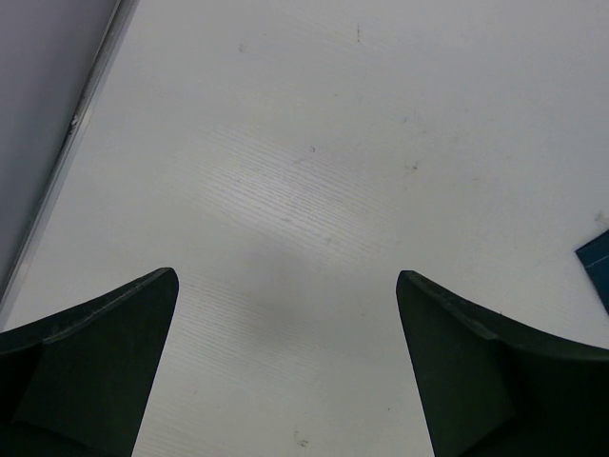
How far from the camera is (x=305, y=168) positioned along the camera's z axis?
13.24 inches

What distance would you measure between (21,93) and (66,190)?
81mm

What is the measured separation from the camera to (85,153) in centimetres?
32.4

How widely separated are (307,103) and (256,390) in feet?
0.866

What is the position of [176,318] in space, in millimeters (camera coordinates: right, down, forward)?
(-111, 75, 330)

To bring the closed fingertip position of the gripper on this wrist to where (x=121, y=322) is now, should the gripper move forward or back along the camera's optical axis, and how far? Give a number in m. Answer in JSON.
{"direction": "back", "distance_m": 0.046}

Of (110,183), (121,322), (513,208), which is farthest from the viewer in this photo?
(513,208)

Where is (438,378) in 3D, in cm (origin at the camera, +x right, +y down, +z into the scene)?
(3.9, 4.1, 10.6)

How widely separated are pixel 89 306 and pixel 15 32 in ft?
0.891

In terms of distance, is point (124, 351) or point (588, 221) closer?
point (124, 351)

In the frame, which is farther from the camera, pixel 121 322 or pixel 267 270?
pixel 267 270

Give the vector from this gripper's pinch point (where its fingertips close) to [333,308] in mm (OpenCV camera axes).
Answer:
(35, 51, 190)

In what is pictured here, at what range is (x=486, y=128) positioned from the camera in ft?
1.139

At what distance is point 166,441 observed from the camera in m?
0.330

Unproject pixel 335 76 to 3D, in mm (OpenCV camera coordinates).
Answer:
(31, -144, 337)

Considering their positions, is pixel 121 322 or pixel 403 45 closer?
pixel 121 322

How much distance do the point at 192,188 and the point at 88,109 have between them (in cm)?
11.5

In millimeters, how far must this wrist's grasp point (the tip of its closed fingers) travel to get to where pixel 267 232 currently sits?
188

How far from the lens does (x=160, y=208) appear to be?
328mm

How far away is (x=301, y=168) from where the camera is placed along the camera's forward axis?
1.103 feet

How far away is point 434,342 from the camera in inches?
4.28

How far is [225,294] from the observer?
0.333 metres

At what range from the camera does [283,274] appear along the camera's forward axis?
1.102ft

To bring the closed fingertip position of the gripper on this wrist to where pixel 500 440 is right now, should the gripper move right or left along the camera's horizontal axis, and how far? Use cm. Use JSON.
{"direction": "right", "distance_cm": 4.6}

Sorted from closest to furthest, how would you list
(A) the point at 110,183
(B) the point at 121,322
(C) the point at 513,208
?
(B) the point at 121,322, (A) the point at 110,183, (C) the point at 513,208

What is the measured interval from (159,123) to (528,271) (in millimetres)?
368

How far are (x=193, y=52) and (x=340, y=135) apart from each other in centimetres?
15.0
